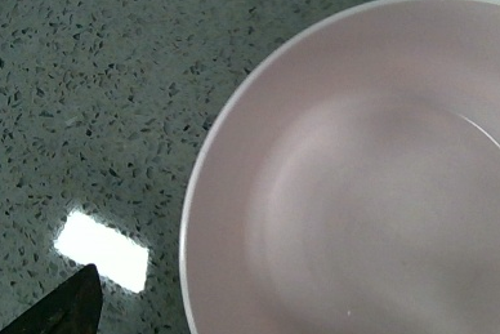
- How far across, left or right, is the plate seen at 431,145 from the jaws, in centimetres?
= 4.4 right
